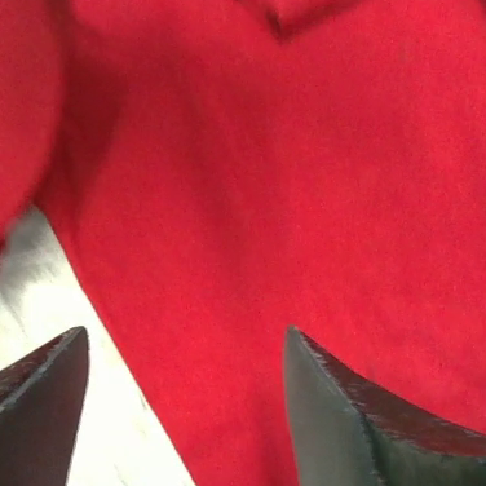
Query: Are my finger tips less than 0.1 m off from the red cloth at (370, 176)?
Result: no
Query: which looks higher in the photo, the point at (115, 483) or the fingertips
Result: the fingertips
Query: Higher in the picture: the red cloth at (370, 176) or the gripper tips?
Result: the red cloth at (370, 176)
